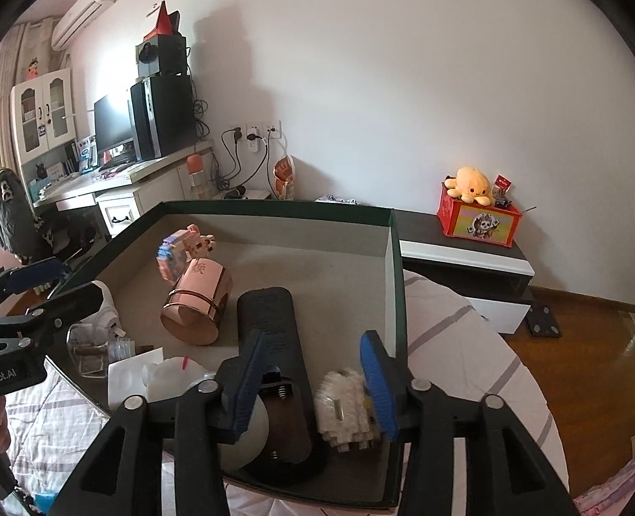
Question: What is the true 3D distance from the rose-gold tin seen at (199, 304) to the black remote seen at (271, 320)? Roughly is fine.
Answer: 5 cm

Question: What is the true 3D distance from the spot at pixel (268, 179) to the spot at pixel (452, 272)? Roughly is fine.
Answer: 89 cm

Question: What is the true 3D distance from the spot at pixel (351, 236) to the yellow plush seen at (472, 184)? Roughly is fine.
Answer: 80 cm

